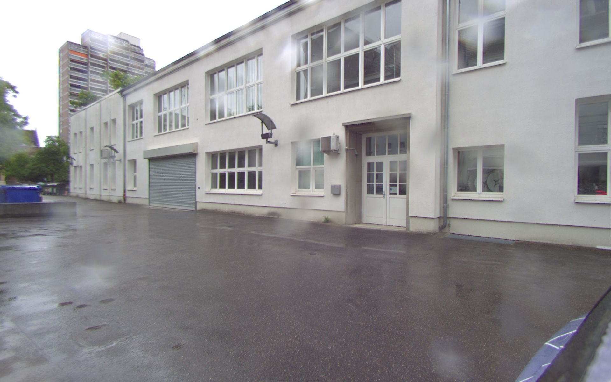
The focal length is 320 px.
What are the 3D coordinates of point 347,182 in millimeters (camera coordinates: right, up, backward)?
(1641, 156, -11369)

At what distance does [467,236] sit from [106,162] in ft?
97.7

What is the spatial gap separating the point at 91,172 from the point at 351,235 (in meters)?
31.4

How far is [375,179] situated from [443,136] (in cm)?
267

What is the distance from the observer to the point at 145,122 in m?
22.6

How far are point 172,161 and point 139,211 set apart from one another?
3.89m

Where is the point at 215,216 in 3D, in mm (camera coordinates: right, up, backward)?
(-3844, -1267, -14155)

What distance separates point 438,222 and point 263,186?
24.8 feet

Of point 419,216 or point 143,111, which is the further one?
point 143,111

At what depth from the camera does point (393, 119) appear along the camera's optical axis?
401 inches

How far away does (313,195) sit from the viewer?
12291 millimetres

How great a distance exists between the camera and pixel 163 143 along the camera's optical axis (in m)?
20.7

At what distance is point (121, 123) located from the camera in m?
25.3

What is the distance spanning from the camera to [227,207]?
52.9 feet

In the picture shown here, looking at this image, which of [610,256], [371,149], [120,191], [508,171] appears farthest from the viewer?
[120,191]

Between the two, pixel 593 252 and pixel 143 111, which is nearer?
pixel 593 252

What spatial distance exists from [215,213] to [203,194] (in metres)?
2.57

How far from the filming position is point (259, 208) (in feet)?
47.5

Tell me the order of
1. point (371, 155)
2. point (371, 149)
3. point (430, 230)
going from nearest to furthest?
1. point (430, 230)
2. point (371, 155)
3. point (371, 149)

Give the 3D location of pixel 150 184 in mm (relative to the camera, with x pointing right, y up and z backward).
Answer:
(-10613, 187, -22157)

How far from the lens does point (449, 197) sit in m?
9.52

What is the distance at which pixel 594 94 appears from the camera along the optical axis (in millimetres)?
7411
